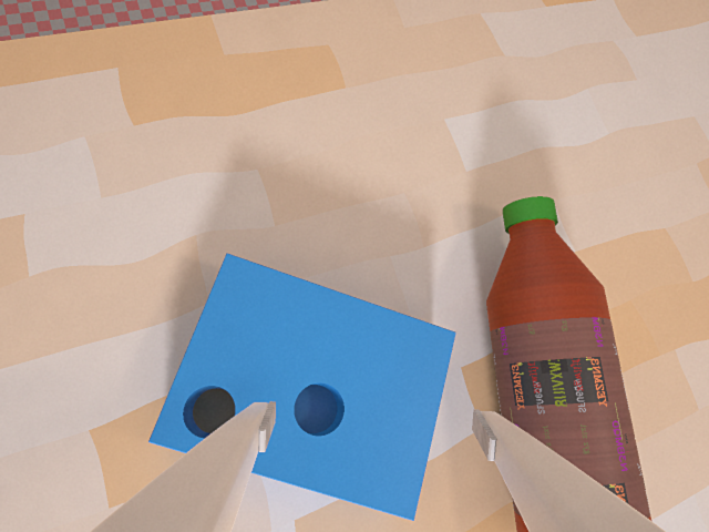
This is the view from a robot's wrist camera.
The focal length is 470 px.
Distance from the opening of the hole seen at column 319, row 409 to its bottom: 21mm
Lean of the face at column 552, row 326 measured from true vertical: 59°
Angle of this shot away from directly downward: 20°
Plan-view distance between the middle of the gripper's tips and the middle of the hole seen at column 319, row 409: 6mm
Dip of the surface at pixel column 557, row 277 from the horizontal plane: 32°
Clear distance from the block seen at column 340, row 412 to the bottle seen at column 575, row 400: 26mm
